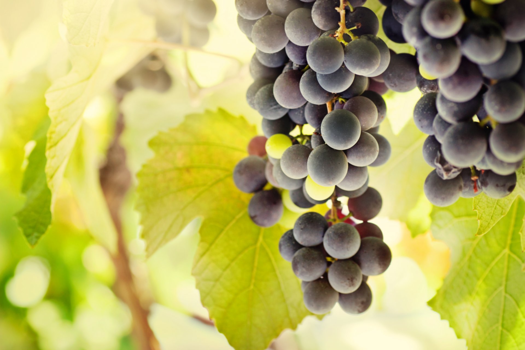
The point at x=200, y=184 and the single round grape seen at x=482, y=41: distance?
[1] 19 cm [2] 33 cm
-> [1] 19 cm
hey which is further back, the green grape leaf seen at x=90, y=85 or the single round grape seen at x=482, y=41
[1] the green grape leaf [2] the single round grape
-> [1] the green grape leaf
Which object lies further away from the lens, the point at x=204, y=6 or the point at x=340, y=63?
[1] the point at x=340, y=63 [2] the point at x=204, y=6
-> [2] the point at x=204, y=6
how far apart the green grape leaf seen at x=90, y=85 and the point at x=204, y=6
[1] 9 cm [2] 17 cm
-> [1] 9 cm
